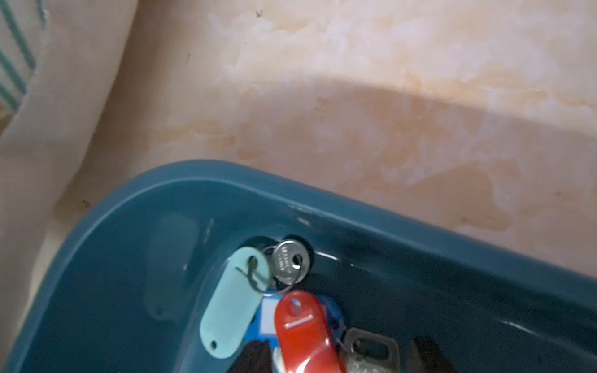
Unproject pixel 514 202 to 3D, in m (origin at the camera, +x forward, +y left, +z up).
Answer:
(0.119, -0.093, -0.007)

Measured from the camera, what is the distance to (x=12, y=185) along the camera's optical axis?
4.27 inches

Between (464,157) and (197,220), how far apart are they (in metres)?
0.118

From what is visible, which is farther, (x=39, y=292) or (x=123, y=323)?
(x=123, y=323)

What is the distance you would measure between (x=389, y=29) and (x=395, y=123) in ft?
0.158

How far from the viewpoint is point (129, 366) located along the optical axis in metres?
0.126

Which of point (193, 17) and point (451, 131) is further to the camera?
point (193, 17)

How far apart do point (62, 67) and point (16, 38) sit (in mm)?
13

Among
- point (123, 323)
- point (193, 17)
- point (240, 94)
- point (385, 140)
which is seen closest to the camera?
point (123, 323)

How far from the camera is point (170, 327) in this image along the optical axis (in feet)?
0.460

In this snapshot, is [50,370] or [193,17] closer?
[50,370]

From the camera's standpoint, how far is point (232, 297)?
0.468 feet

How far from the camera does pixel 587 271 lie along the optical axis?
0.348 ft

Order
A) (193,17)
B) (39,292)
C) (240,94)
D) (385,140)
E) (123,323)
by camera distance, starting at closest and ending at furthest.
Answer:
1. (39,292)
2. (123,323)
3. (385,140)
4. (240,94)
5. (193,17)

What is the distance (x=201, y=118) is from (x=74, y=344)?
4.36 inches

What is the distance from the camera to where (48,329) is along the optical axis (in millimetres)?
98

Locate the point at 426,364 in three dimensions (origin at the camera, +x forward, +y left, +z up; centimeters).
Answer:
(8.0, -3.6, -4.7)

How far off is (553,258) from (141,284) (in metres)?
0.162

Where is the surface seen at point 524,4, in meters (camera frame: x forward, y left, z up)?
(0.134, -0.109, 0.082)

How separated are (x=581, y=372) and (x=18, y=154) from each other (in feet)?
0.683

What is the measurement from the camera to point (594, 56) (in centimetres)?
12.0

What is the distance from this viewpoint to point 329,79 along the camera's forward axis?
158 mm

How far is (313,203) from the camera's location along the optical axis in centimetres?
7.6
